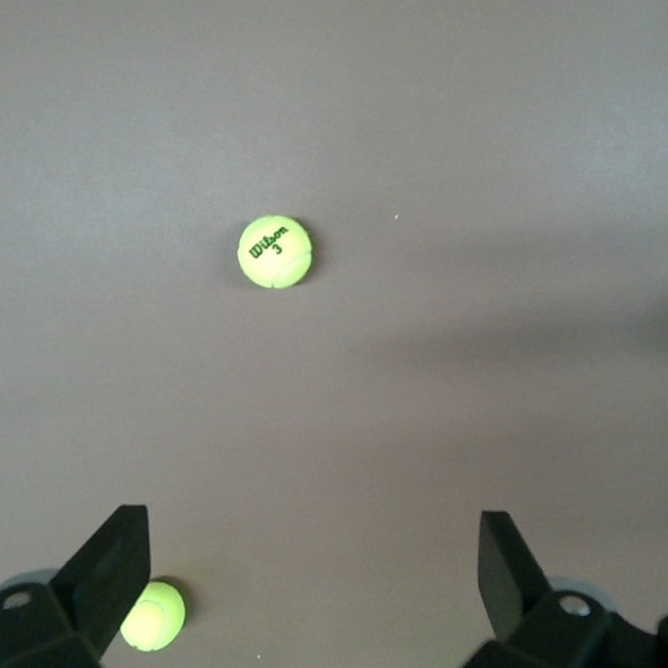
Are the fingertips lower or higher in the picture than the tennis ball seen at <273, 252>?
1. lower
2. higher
1.
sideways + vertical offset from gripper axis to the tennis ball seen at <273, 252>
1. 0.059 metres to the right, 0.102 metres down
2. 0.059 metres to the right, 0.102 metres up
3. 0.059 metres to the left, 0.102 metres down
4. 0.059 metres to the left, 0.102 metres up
4.
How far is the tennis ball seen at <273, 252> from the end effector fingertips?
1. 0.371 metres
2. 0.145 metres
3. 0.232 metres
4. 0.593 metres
1.
